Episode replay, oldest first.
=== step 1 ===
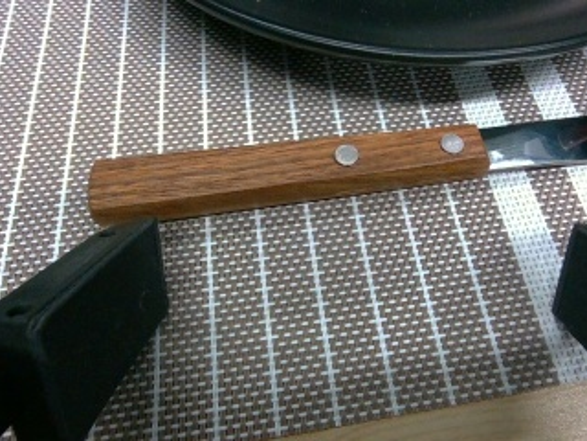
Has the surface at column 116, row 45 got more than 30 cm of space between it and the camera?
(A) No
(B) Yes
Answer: A
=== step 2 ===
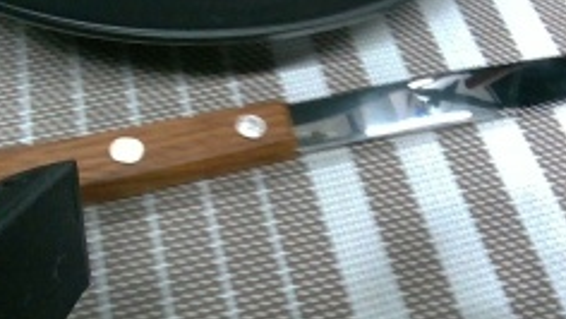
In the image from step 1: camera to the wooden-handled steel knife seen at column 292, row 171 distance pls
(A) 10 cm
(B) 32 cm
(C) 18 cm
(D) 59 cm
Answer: A
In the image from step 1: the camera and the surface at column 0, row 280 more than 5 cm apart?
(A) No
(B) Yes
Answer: B
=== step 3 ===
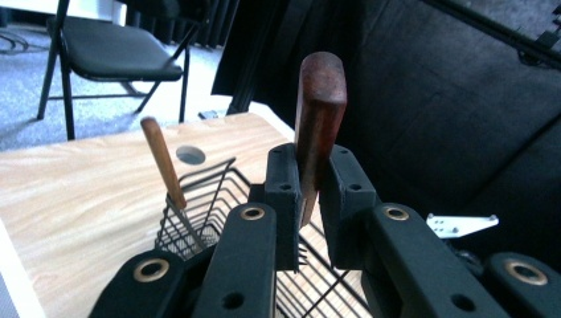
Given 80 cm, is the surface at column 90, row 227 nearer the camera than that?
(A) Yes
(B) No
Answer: A
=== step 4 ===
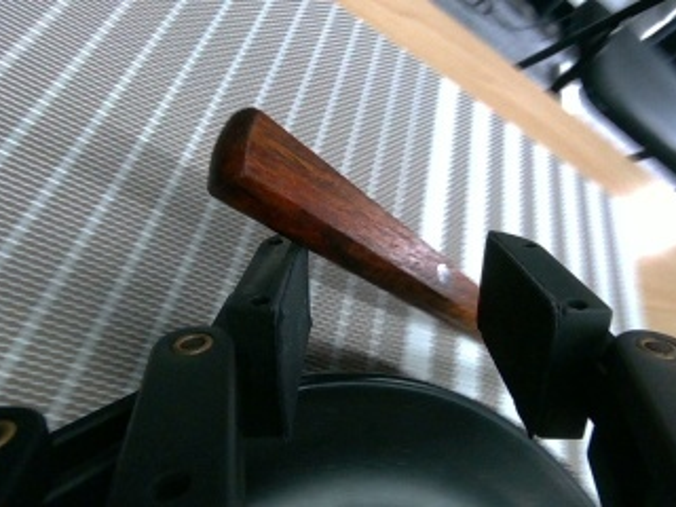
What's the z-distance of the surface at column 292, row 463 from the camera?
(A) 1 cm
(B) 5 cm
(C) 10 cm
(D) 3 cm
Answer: C
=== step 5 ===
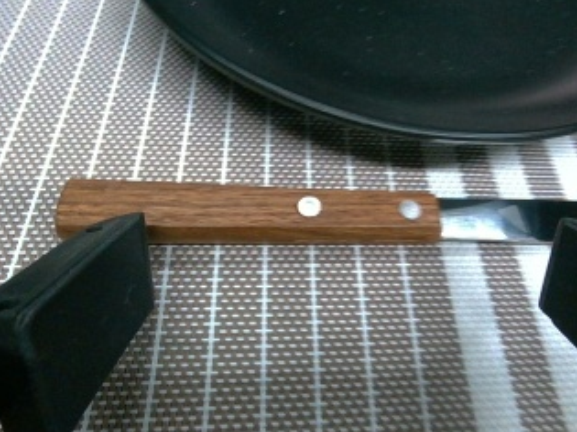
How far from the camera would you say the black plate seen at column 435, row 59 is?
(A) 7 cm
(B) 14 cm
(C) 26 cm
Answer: B
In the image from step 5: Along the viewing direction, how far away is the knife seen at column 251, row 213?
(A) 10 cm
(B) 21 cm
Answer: A
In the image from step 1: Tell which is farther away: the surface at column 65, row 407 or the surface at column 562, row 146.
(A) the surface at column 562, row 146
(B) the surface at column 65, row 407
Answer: A
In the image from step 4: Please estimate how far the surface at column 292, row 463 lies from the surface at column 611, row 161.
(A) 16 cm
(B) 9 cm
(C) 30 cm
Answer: C
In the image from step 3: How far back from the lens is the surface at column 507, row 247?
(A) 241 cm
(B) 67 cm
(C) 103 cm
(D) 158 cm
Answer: C
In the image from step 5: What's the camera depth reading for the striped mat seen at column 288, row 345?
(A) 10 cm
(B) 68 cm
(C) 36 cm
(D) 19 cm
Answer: A
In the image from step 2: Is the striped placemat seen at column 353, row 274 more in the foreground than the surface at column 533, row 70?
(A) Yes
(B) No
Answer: A
